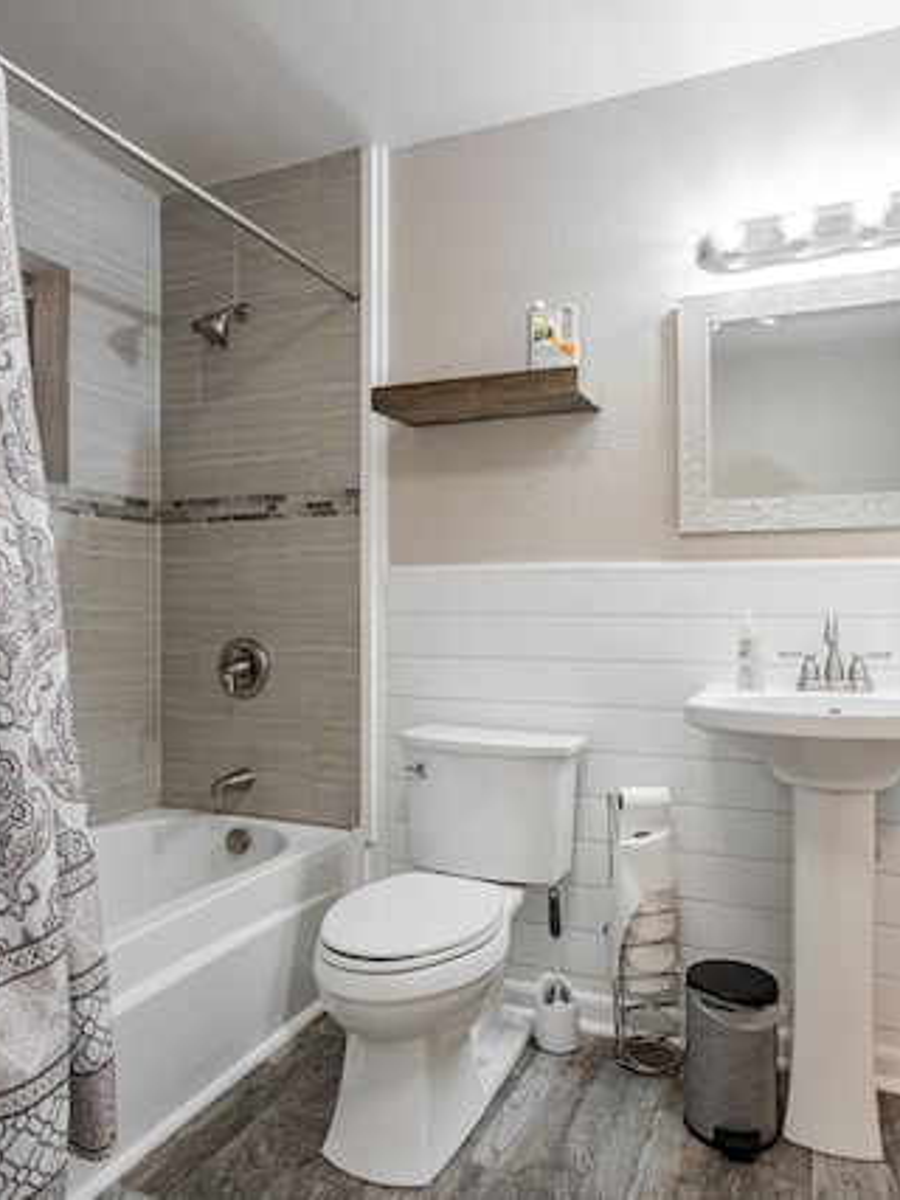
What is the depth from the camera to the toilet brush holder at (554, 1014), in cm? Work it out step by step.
Edges: (556, 973), (556, 1055)
Real size across the view ≈ 19.2 cm
Size in the image = 1055 − 973 = 82 px
Focal length ≈ 810 px
Depth = focal length × real size ÷ size in the image = 810 × 19.2 ÷ 82 = 189.7 cm
